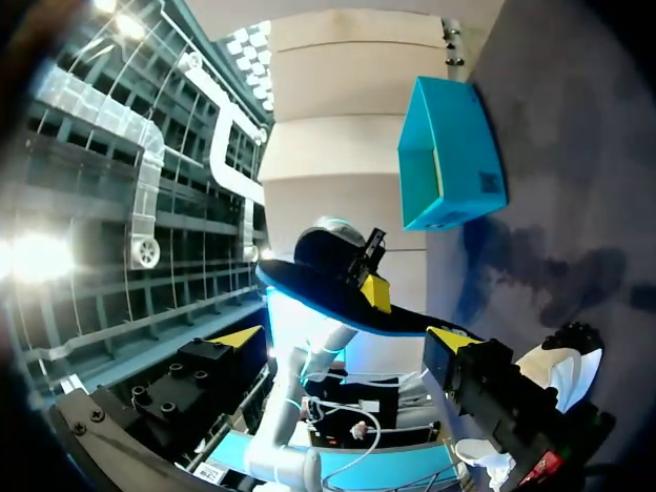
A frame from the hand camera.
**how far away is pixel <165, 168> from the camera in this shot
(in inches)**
The camera is 141.2 in from pixel <165, 168>.

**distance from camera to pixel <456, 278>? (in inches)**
The depth is 21.9 in.

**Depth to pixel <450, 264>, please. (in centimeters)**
Depth: 60.6 cm.

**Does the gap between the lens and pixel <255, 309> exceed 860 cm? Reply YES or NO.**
NO

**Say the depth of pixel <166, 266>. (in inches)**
It's roughly 158.7 in from the lens.

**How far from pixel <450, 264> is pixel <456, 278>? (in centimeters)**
That's roughly 6.1 cm.

